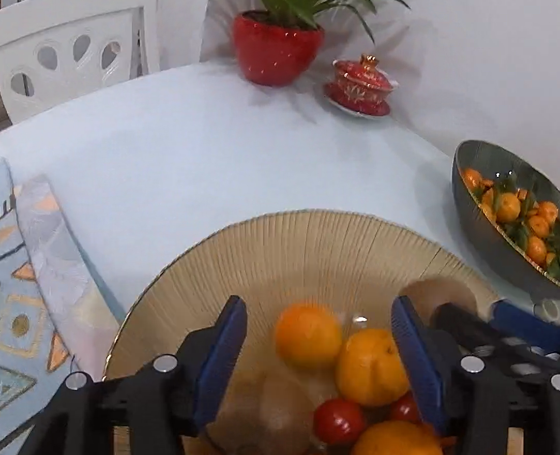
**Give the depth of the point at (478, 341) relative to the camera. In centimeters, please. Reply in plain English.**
The distance between the lens and the point at (478, 341) is 11.3 cm.

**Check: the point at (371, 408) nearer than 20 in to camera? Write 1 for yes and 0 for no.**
1

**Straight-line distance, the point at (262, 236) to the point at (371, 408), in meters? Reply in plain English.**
As the crow flies, the point at (262, 236) to the point at (371, 408) is 0.137 m.

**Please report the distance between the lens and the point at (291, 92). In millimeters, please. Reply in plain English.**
From the viewpoint of this photo, the point at (291, 92) is 516 mm away.

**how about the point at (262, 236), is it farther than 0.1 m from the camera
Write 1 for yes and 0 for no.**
1

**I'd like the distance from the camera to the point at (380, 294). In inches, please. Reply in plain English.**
The camera sees the point at (380, 294) at a depth of 9.2 in.

